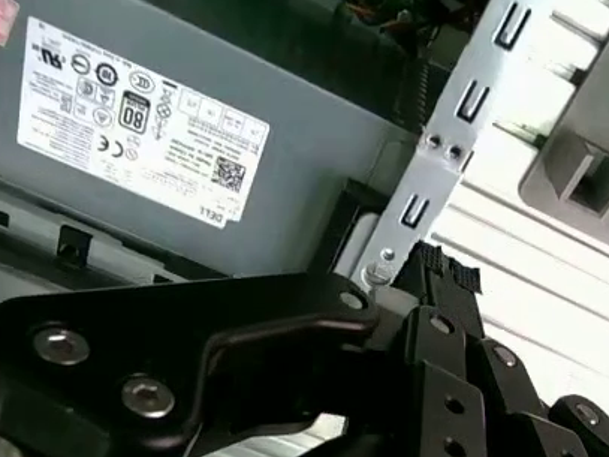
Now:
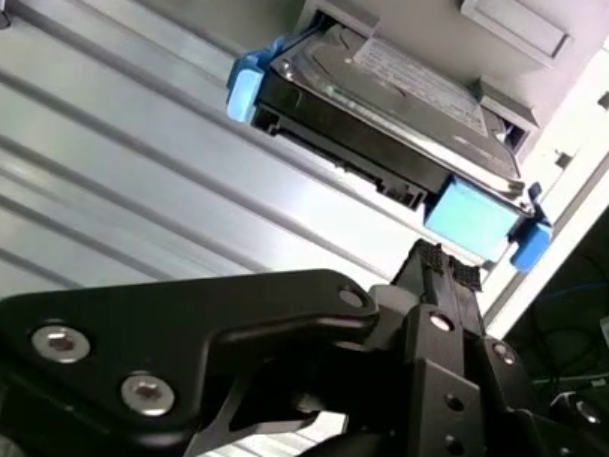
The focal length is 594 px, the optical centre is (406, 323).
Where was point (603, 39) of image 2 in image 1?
out of view
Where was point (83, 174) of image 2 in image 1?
hidden
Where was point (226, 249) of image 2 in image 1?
hidden
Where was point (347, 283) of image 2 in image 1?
on the gripper
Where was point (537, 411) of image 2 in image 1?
on the gripper
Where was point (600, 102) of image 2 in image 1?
out of view
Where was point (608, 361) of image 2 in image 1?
out of view
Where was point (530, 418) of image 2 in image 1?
on the gripper
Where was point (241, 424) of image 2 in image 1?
on the gripper
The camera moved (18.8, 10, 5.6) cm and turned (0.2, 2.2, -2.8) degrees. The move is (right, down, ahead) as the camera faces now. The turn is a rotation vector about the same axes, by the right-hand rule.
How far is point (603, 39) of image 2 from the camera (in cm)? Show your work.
Match in image 1: out of view, so can't triangulate
Depth by eye ≈ 30.5 cm
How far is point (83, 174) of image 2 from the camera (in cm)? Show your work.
Match in image 1: hidden, so can't triangulate
Depth by eye ≈ 36.4 cm
